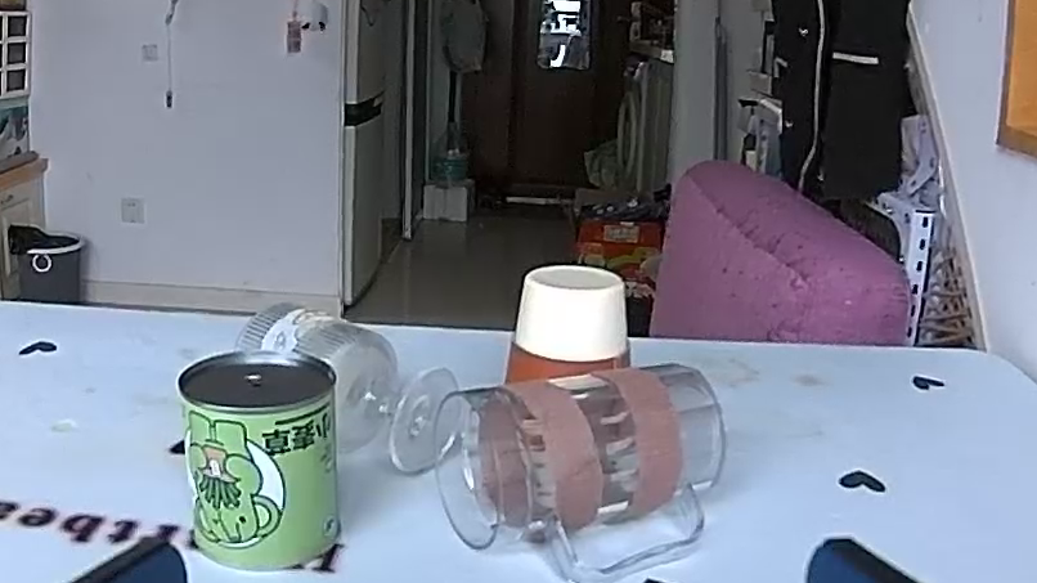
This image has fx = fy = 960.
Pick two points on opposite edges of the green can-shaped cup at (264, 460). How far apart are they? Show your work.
Actual span ≈ 6.8 cm
Opposite edges: (186, 463), (334, 459)
Apparent span = sqrt((334 - 186)^2 + (463 - 459)^2) = 148 px
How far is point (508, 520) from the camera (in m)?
0.44
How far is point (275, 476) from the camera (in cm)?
41.0
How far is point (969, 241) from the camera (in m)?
0.83
